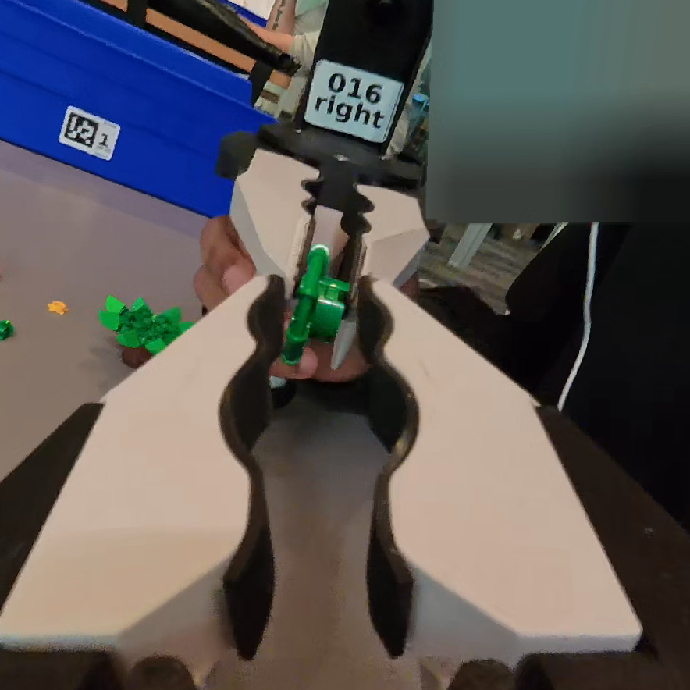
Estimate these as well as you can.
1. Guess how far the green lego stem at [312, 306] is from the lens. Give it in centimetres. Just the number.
14.5
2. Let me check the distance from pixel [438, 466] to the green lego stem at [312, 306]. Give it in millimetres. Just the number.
69
